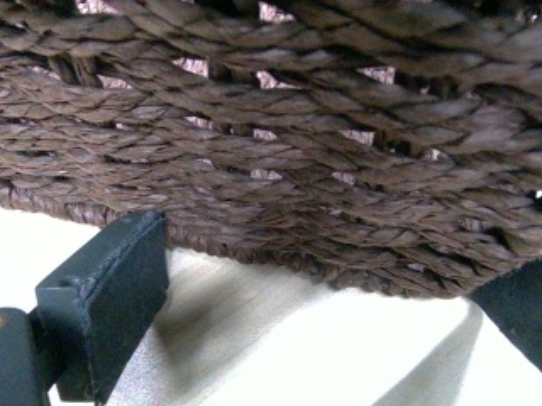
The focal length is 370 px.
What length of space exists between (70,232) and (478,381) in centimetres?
11.4

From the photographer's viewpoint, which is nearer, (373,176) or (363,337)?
(373,176)

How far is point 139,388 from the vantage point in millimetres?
90

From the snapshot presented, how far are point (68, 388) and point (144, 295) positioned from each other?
2.2 cm

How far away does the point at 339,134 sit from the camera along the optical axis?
6.0 centimetres

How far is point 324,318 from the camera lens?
10.1 cm

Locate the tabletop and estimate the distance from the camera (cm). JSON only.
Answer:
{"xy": [298, 347], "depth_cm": 9.8}

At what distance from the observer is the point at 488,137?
5.0 cm

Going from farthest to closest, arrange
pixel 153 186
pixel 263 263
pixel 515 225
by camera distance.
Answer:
pixel 263 263 → pixel 153 186 → pixel 515 225

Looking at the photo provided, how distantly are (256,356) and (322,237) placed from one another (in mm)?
38

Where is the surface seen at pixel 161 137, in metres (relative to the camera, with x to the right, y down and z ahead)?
(-0.020, -0.012, 0.069)

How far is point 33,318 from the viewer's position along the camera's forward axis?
63 millimetres

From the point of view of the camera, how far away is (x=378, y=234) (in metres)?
0.075

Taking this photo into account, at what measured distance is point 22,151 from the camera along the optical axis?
0.275ft

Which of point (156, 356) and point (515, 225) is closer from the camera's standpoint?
point (515, 225)

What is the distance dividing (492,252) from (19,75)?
0.090 meters

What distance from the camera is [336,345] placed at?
9.8cm

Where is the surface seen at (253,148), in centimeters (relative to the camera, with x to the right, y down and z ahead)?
(-0.3, -1.0, 6.5)
